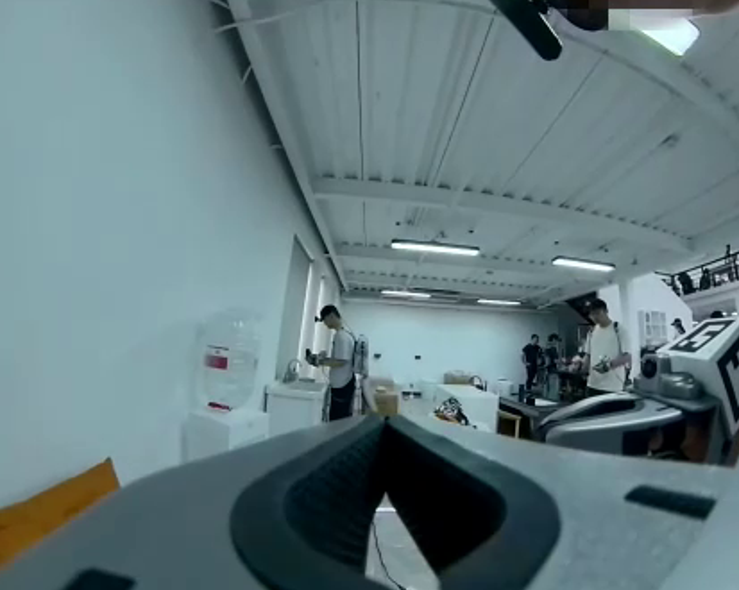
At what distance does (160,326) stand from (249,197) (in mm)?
1129

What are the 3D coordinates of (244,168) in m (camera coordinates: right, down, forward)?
(-0.873, -0.865, 1.683)

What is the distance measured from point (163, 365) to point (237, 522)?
1413mm

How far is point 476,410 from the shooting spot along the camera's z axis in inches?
141.36

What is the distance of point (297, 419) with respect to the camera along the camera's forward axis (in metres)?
2.537

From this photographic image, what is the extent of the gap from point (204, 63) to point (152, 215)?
0.886 m

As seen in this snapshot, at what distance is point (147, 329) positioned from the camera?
99.0 cm

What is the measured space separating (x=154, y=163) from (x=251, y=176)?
0.919 metres

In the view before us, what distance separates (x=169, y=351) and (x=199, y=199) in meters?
0.793

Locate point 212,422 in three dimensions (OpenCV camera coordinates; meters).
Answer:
(-0.816, 0.659, 1.226)

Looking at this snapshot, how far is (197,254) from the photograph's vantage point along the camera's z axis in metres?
1.322

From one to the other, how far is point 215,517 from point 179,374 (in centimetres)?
150.5

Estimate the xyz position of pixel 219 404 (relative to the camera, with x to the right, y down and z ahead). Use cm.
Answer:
(-84.0, 61.2, 135.5)

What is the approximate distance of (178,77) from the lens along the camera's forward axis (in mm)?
912

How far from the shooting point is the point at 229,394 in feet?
4.471

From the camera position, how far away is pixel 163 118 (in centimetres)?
91.4

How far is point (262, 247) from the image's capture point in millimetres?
2087

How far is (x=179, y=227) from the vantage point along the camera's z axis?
1.161m
